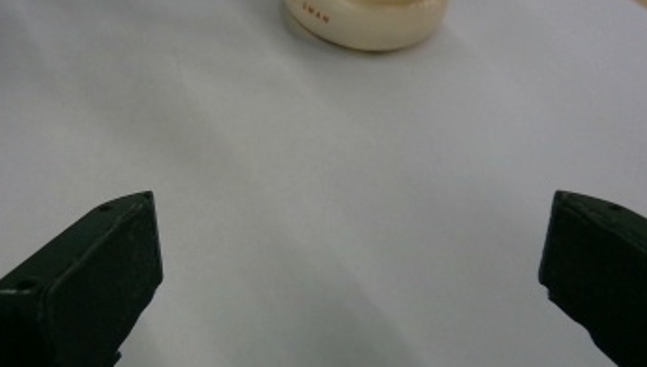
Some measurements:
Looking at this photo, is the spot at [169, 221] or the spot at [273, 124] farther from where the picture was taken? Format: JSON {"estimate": "spot at [273, 124]"}
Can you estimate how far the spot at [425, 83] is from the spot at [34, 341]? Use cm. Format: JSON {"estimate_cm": 21.4}
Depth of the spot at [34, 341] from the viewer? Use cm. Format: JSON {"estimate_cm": 5.7}
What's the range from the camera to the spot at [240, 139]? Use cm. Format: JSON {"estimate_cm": 18.7}
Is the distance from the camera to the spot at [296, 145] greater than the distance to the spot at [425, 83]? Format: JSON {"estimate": false}
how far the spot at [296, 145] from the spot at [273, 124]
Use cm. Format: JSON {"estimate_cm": 1.6}
